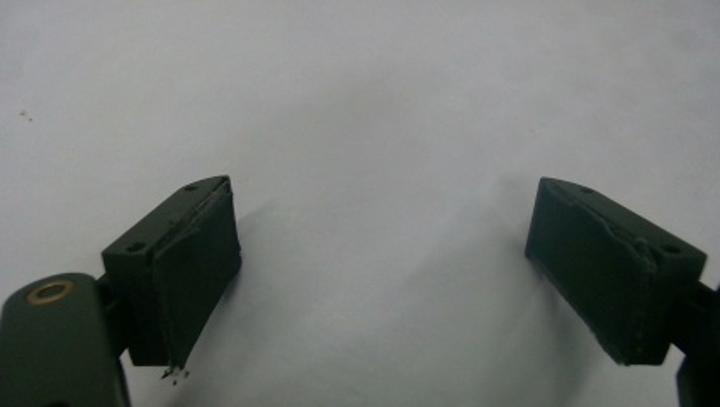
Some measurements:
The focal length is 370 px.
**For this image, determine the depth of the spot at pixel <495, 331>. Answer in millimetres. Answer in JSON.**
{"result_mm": 95}

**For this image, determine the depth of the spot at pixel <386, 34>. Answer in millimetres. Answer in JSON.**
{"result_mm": 139}

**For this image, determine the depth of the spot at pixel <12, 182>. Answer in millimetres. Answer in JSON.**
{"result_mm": 110}

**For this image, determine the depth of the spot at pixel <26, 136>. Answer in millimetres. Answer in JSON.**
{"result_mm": 117}

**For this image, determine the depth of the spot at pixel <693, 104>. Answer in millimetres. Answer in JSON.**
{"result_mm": 128}

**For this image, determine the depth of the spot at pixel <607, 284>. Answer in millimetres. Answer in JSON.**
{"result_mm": 71}

